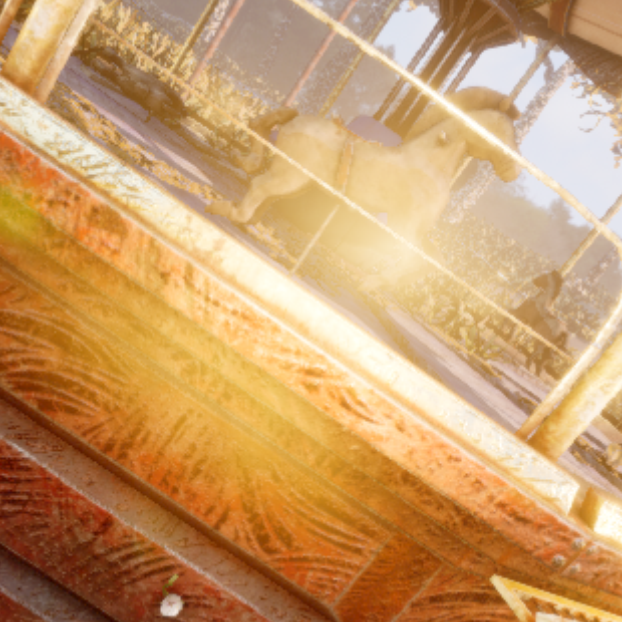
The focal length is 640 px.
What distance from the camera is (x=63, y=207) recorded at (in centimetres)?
160

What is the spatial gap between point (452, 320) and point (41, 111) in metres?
4.52

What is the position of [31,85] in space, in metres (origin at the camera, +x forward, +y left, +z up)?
(1.88, 0.82, 0.65)

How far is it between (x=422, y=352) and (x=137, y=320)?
1.74 m

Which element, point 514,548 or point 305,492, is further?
point 305,492

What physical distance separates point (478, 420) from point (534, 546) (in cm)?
36

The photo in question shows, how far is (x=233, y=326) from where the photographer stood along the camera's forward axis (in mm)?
1618

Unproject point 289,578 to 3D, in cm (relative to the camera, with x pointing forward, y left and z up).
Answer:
(221, 8, -95)

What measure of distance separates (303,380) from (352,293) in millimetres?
2074

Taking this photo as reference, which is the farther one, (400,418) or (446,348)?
(446,348)

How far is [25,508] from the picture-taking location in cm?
223

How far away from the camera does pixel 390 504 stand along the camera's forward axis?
198 centimetres

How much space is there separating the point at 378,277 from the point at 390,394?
91 centimetres

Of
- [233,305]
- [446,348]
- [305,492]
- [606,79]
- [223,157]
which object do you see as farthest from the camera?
[606,79]

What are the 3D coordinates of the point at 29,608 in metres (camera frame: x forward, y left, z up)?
(2.30, 1.06, -1.13)

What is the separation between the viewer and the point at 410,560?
224cm

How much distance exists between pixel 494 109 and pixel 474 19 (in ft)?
9.50

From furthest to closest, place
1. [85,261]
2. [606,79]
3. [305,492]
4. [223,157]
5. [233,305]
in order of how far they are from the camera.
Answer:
[606,79] > [223,157] > [305,492] > [85,261] > [233,305]

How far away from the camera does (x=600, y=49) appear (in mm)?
8340

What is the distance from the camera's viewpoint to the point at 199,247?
1653 mm

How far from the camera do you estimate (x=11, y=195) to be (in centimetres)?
160

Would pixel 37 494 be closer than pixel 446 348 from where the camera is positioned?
Yes

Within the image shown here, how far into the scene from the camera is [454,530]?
1852mm
